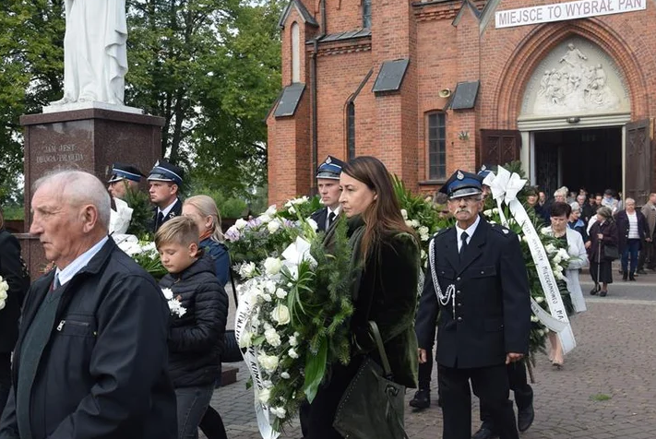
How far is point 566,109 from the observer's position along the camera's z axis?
25.7 meters

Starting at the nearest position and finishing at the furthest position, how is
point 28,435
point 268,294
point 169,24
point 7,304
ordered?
point 28,435 < point 268,294 < point 7,304 < point 169,24

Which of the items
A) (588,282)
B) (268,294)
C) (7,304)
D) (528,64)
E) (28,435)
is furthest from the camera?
(528,64)

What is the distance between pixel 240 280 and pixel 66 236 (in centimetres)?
344

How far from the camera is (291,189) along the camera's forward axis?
29653 mm

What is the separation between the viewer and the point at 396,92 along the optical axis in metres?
26.6

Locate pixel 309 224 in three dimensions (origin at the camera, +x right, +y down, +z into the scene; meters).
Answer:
(-0.10, 0.03, 4.52)

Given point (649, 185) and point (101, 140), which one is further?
point (649, 185)

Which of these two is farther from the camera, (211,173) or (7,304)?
(211,173)

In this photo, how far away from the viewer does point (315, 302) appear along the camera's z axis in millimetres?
4121

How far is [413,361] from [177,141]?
1352 inches

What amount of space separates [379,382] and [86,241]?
190 cm

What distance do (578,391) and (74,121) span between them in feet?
20.3

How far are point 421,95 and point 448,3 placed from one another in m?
2.96

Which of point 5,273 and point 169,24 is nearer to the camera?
point 5,273

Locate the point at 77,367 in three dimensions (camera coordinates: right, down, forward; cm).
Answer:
(-83, 49, 268)

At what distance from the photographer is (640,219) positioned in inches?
796

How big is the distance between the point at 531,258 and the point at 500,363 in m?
1.99

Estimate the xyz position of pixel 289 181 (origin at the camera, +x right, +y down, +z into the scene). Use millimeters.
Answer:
(-1393, -1364, 29691)

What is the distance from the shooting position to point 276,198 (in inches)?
1201

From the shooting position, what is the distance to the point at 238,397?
28.4ft

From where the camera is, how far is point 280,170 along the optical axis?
29981 millimetres

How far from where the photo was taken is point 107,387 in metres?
2.57
